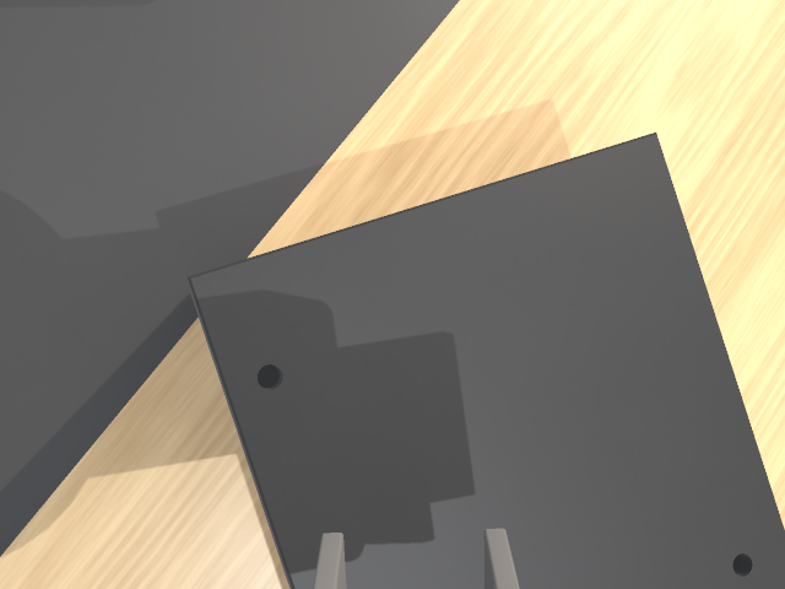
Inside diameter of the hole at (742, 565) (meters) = 0.005
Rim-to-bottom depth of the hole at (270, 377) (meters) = 0.006
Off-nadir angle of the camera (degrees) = 14
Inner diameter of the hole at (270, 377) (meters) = 0.005
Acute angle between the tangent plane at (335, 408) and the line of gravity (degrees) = 90
